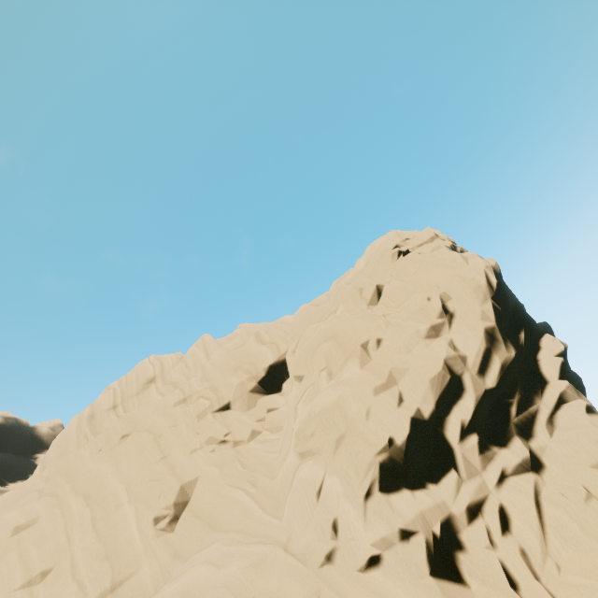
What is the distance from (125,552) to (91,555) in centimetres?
141

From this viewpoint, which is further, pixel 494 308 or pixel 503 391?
pixel 494 308

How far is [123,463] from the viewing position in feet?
52.1

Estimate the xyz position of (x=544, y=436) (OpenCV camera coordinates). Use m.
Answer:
(8.76, 4.92, 10.68)

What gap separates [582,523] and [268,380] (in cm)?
1404

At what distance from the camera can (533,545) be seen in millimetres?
8664

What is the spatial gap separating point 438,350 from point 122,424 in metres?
20.0

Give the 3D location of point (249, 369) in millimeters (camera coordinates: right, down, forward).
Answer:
(-3035, 4365, 18500)

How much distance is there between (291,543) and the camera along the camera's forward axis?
983 cm

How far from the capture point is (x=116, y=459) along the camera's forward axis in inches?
652

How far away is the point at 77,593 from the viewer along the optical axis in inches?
392

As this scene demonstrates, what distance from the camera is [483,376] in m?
11.2

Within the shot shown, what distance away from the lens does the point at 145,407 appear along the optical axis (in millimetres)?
21500

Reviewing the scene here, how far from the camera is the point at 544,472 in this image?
10031 mm

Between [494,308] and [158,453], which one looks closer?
[494,308]

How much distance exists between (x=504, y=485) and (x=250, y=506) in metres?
9.31

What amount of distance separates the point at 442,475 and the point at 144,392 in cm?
2295

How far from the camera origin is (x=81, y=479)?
15.5m

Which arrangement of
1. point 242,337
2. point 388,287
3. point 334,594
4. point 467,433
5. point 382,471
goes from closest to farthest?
point 334,594 < point 382,471 < point 467,433 < point 388,287 < point 242,337

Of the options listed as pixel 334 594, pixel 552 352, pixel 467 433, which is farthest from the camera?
pixel 552 352

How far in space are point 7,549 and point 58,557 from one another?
216cm

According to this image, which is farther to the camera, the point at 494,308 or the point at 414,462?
the point at 494,308

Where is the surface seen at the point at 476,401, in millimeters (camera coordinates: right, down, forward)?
(6344, 3646, 10656)
